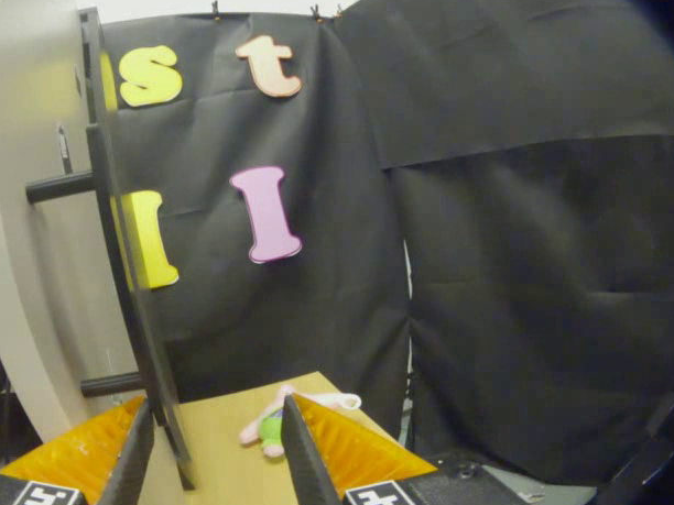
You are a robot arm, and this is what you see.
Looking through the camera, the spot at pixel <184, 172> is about 88.1 cm away.
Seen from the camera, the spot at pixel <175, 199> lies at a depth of 86.5 cm.
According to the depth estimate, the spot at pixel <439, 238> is 102.6 cm from the camera.
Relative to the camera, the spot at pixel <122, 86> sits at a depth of 81.5 cm.
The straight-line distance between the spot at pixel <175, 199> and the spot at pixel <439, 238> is 76.0 cm.
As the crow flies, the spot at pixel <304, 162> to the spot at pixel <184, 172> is 35.1 cm.
